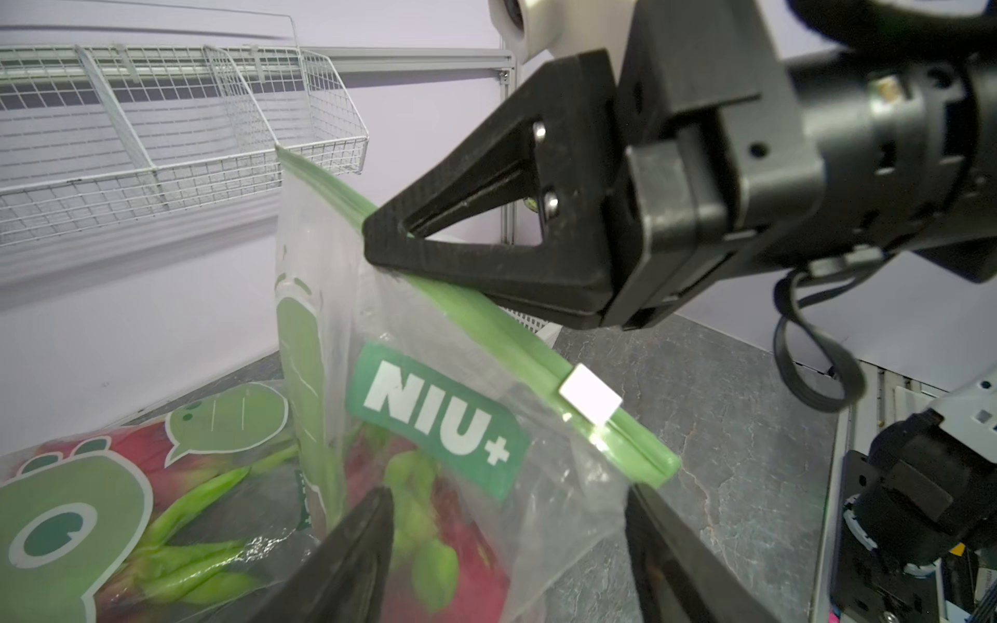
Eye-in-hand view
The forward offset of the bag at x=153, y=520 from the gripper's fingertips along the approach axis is 122 millimetres.
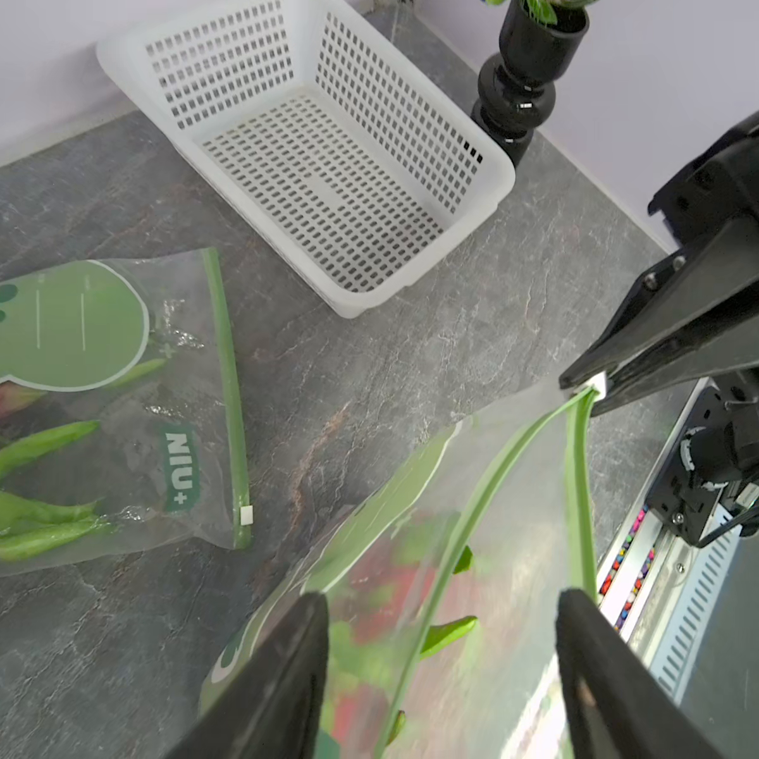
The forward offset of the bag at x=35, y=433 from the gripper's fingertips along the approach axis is 188 millimetres.
